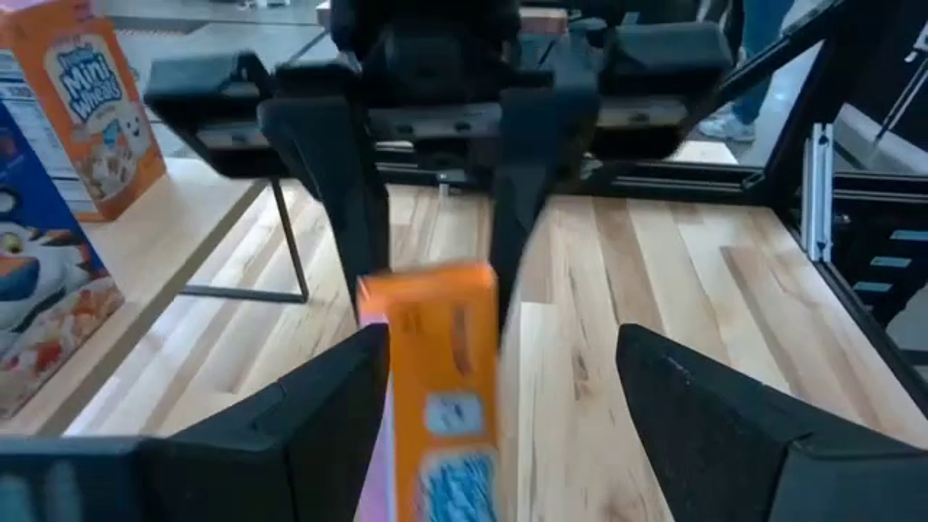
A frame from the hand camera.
Prompt: whats the distance gripper tips -> the orange box located at (432,471)
(in centimetres)
Response: 4.0 cm

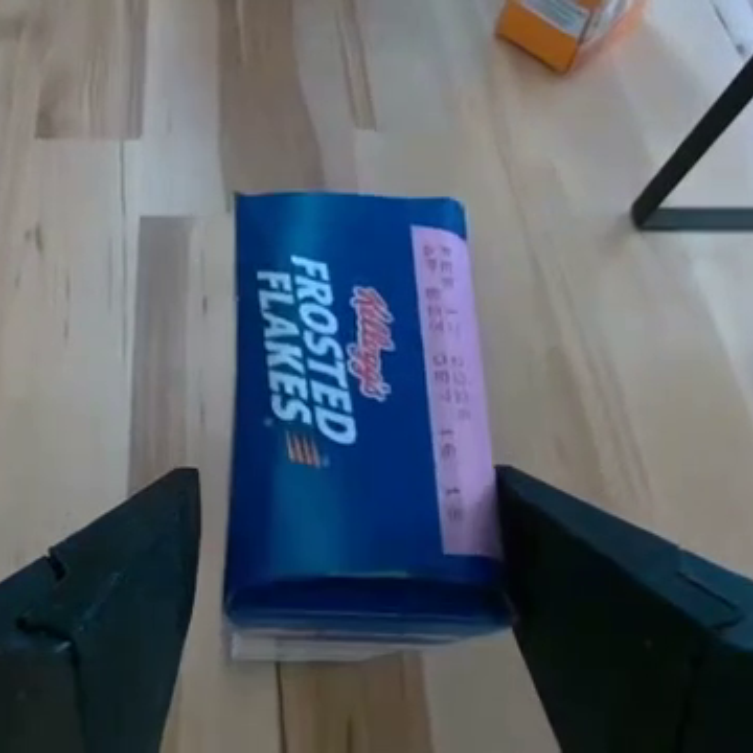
Prompt: whats the distance gripper tips -> the blue box located at (364,576)
(in centimetres)
Response: 2.2 cm

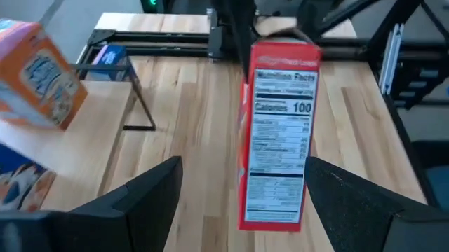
Prompt: whats the distance gripper tips -> the orange box located at (43,91)
(in centimetres)
Response: 28.5 cm

